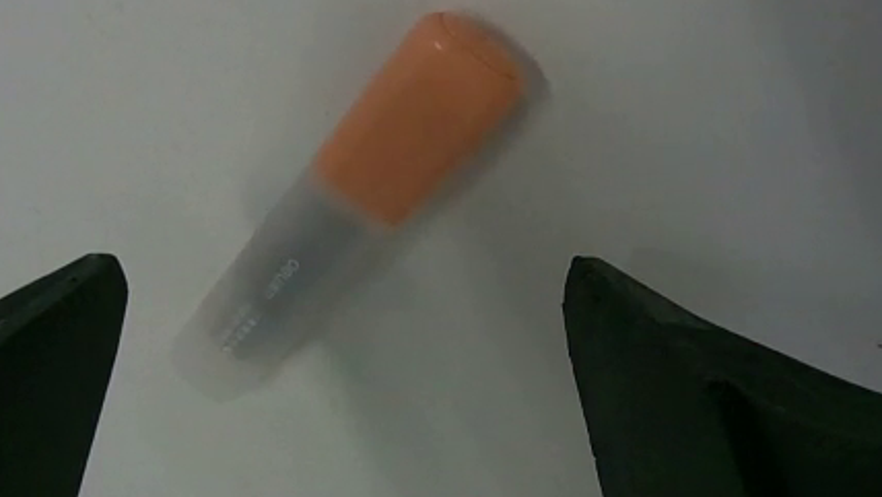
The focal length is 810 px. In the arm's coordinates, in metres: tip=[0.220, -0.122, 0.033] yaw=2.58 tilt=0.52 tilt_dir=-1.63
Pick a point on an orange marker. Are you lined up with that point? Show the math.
Orange marker: at (446, 89)
Going straight down, the gripper lands at: (368, 231)
Error right in the picture ≈ 0.015 m
Error up in the picture ≈ 0.031 m
Picture right, in the arm's axes = (cos(yaw), sin(yaw)) = (cos(2.58), sin(2.58)) = (-0.846, 0.533)
Picture up, in the arm's axes = (-sin(yaw), cos(yaw)) = (-0.533, -0.846)
Move = error right × picture right + error up × picture up = 0.015 × (-0.846, 0.533) + 0.031 × (-0.533, -0.846) = (-0.029, -0.018) m
New position = tip + move = (0.220, -0.122) + (-0.029, -0.018) = (0.191, -0.140) m
Length of the move = √((-0.029)² + (-0.018)²) = 0.034 m
Lined up (within 0.02 m)? 0.034 ≥ 0.02, so no
